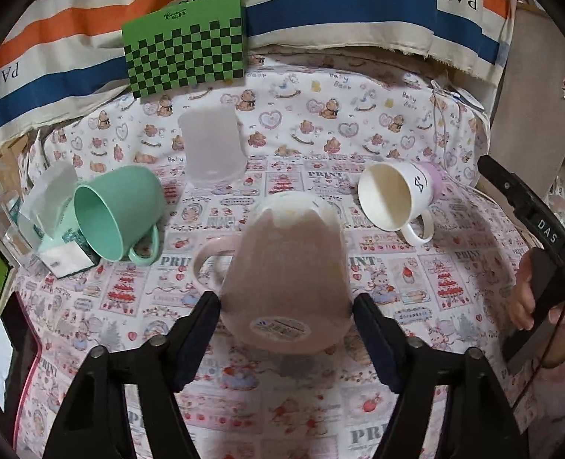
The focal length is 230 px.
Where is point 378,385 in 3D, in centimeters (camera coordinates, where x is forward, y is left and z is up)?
(13.7, -7.5, -12.2)

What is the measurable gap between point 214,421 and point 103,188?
0.220m

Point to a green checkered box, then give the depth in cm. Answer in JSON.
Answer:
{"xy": [185, 50], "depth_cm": 21.8}

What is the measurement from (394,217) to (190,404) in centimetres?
28.5

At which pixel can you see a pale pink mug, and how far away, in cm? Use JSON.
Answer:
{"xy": [286, 269], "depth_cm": 11.3}

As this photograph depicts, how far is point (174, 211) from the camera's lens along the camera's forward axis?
0.282 meters

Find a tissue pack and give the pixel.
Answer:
[52, 210]

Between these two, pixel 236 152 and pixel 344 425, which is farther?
pixel 236 152

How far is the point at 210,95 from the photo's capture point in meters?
0.291

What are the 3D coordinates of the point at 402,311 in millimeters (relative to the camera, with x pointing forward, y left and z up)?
(183, -113, -76)

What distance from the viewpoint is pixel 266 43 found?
0.301 meters

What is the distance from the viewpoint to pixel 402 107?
1.050ft

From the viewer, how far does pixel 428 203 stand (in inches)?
9.40

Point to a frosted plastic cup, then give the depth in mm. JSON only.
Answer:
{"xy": [213, 147], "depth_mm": 295}

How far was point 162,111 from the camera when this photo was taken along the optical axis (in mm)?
296

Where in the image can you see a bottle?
(3, 217)

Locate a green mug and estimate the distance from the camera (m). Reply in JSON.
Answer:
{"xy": [115, 210], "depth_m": 0.167}

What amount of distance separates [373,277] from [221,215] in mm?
187

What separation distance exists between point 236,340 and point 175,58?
1.146ft

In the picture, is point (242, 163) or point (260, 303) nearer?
point (260, 303)

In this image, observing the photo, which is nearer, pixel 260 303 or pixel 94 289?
pixel 260 303

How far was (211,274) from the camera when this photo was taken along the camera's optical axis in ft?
0.703

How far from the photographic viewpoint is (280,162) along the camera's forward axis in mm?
367
